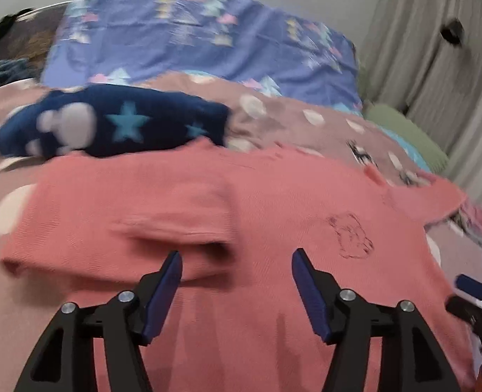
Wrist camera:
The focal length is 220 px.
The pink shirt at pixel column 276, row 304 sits 14.2 cm from the camera.
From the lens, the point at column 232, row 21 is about 68.5 cm away.
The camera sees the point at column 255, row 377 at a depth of 10.0 cm.
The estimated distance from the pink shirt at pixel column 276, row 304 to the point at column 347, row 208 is 15.5 cm.
